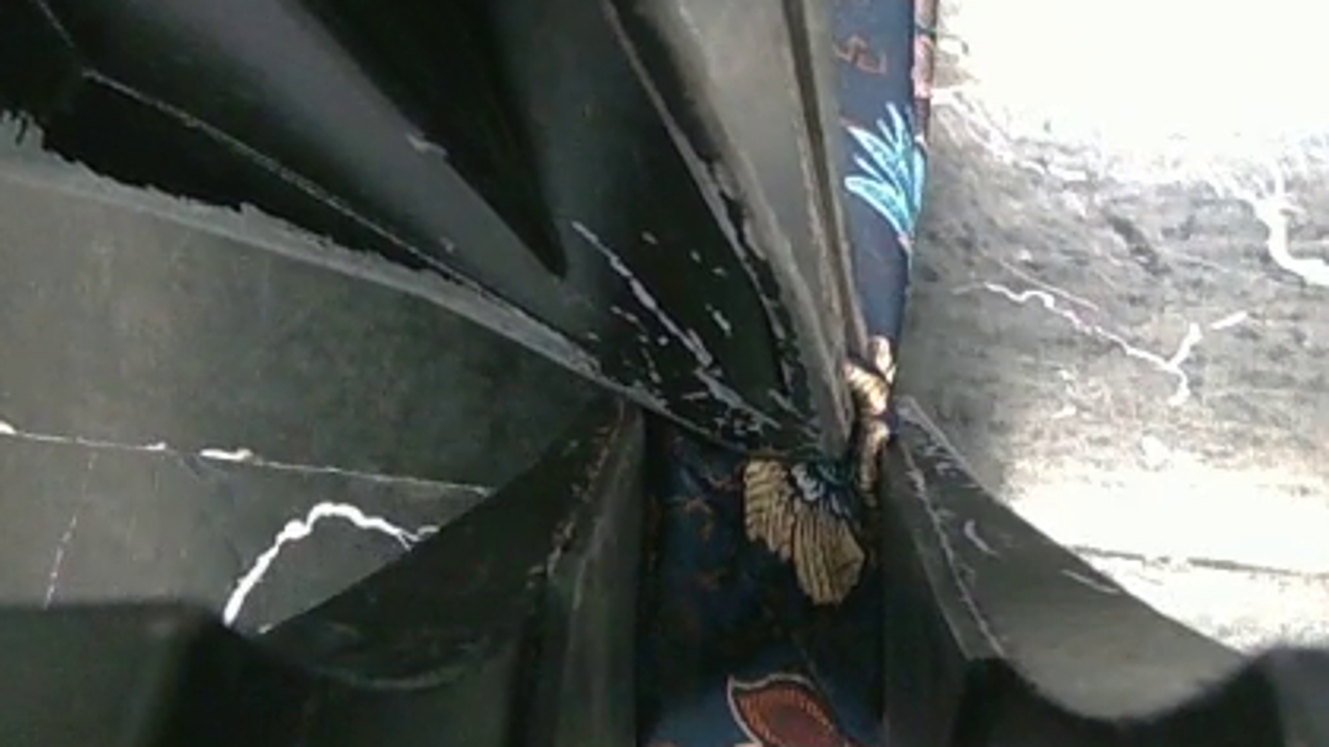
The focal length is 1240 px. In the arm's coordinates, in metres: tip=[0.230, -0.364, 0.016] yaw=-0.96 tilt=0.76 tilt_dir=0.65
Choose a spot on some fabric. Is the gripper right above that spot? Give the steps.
Fabric: pixel (767, 590)
Spot straight below the gripper: (775, 418)
Error right in the picture: about 0.000 m
Error up in the picture: about -0.017 m
Picture right, in the arm's axes = (cos(yaw), sin(yaw)) = (cos(-0.96), sin(-0.96)) = (0.574, -0.819)
Picture up, in the arm's axes = (-sin(yaw), cos(yaw)) = (0.819, 0.574)
Move = error right * picture right + error up * picture up = 0.000 * (0.574, -0.819) + (-0.017) * (0.819, 0.574) = (-0.014, -0.010) m
Goal = tip + move = (0.230, -0.364) + (-0.014, -0.010) = (0.216, -0.374) m
Length of the move = sqrt((-0.014)^2 + (-0.010)^2) = 0.017 m
Lined up (within 0.02 m)? 0.017 < 0.02, so yes
